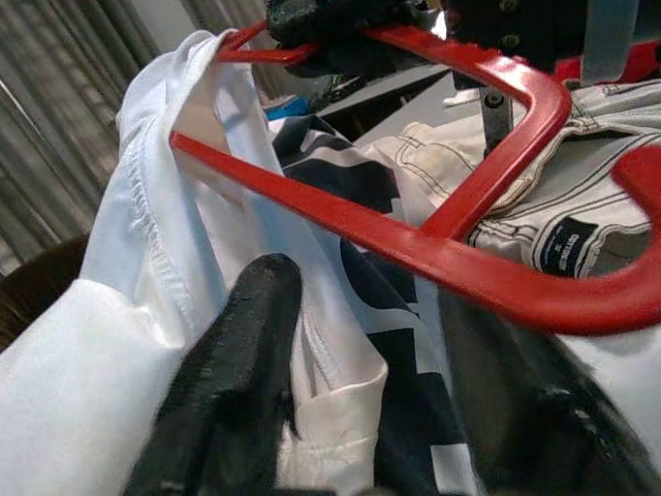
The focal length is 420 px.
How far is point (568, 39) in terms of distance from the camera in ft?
0.412

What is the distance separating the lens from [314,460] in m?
0.138

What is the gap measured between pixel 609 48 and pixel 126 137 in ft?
0.638

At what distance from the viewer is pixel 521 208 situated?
11.89 inches

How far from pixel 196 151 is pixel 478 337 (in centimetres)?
10.6

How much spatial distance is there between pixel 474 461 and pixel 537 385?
0.072ft

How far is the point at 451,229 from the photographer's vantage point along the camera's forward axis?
0.061 metres

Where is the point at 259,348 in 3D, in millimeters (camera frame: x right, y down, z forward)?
(-11, 15, 68)

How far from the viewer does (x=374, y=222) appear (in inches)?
2.68

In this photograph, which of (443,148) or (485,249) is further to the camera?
(443,148)

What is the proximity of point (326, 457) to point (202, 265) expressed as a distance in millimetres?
76

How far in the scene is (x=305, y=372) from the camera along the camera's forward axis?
0.161 m

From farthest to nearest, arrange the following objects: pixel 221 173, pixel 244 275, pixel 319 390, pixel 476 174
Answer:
1. pixel 319 390
2. pixel 221 173
3. pixel 244 275
4. pixel 476 174

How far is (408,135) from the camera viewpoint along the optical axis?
45.5 centimetres

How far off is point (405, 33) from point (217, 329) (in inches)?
4.11

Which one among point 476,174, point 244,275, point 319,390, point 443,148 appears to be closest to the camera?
point 476,174

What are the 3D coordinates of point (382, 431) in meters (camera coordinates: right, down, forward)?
(0.019, 0.062, 0.146)

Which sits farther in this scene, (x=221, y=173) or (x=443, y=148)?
(x=443, y=148)

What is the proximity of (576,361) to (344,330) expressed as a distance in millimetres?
109

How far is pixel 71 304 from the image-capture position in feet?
0.419

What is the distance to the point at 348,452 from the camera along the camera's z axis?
136mm

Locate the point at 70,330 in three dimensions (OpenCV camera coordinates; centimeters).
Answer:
(-7.4, 2.1, 11.8)

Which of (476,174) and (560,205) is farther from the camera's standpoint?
(560,205)
